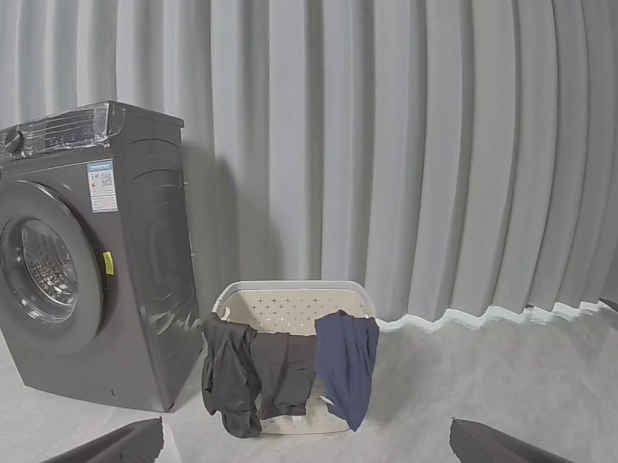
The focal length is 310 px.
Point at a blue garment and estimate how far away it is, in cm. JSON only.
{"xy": [344, 339], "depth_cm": 62.8}
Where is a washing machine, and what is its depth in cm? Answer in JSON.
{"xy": [75, 199], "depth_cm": 61.2}
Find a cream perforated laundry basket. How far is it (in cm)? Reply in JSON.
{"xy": [289, 307], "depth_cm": 91.4}
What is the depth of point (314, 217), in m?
1.180
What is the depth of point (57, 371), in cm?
79.4
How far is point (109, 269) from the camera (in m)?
0.668
